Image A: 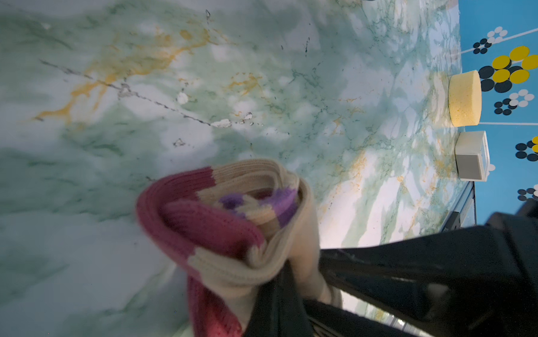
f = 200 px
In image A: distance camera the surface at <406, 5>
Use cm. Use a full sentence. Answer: The distance between the lens and the surface at <406, 5> is 24.8 centimeters.
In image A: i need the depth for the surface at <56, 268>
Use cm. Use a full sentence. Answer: The range from the camera to the surface at <56, 268> is 7.7 centimeters.
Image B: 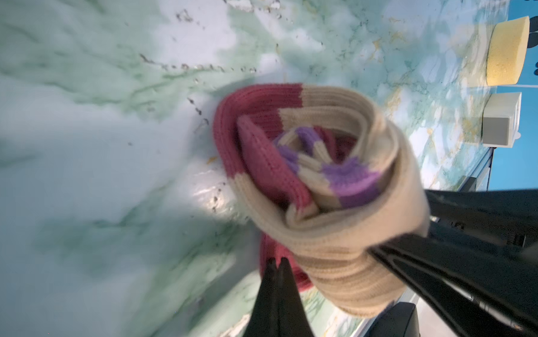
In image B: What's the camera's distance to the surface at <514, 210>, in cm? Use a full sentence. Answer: The surface at <514, 210> lies at roughly 6.5 centimeters from the camera.
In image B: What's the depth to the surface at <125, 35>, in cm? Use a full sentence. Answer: Looking through the camera, the surface at <125, 35> is about 5.9 centimeters away.
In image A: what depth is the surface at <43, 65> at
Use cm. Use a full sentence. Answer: The surface at <43, 65> is at a depth of 7.0 centimeters.
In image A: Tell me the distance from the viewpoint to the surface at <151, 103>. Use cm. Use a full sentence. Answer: From the lens, the surface at <151, 103> is about 8.9 centimeters away.
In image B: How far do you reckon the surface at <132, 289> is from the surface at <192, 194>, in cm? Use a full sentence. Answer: In the real scene, the surface at <132, 289> and the surface at <192, 194> are separated by 3.6 centimeters, point to point.
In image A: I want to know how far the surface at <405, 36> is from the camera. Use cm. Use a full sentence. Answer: In camera coordinates, the surface at <405, 36> has a depth of 24.6 centimeters.
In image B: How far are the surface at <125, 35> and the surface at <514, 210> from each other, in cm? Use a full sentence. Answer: The surface at <125, 35> and the surface at <514, 210> sit about 13.5 centimeters from each other.
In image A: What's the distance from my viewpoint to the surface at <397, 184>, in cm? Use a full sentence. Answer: The surface at <397, 184> has a depth from the camera of 24.5 centimeters.
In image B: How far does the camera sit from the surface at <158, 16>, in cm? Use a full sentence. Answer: Looking through the camera, the surface at <158, 16> is about 6.3 centimeters away.
